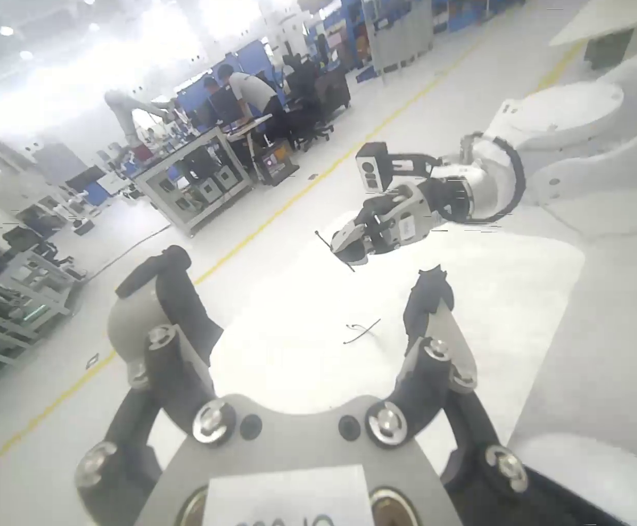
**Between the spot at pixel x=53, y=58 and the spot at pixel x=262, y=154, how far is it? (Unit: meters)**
4.676

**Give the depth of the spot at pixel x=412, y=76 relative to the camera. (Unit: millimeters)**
4074

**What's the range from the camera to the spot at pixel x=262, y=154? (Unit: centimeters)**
311.4

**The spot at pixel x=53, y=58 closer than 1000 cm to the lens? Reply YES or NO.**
YES

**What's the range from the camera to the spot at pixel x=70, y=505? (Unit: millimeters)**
1171

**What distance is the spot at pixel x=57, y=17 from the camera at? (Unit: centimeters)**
374.8

